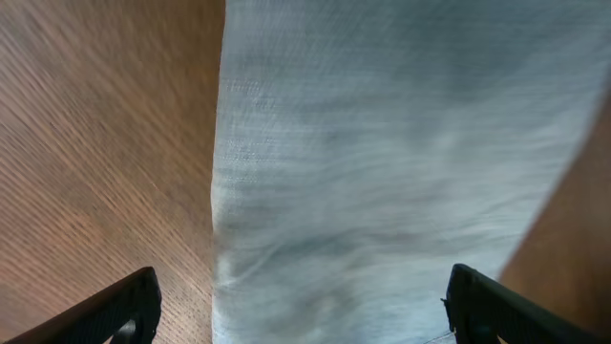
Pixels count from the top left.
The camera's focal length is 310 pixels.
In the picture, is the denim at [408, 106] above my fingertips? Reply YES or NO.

YES.

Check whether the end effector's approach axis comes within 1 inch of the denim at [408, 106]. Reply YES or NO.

NO.

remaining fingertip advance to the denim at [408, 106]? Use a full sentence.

Counting only the direction the gripper points, the denim at [408, 106] is ahead of the jaw tips by 8.0 centimeters.

